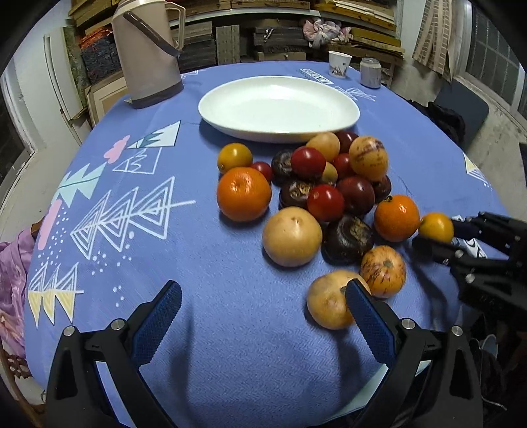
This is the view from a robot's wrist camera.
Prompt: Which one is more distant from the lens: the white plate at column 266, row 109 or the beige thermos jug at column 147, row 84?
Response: The farther one is the beige thermos jug.

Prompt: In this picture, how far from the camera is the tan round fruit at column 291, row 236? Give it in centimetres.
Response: Estimated at 14.0 centimetres.

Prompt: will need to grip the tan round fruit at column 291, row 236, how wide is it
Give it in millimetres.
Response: Around 43 millimetres across.

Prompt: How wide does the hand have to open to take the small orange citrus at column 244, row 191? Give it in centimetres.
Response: Somewhere near 4.5 centimetres.

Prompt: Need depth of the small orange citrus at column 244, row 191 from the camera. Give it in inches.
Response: Approximately 6.2 inches.

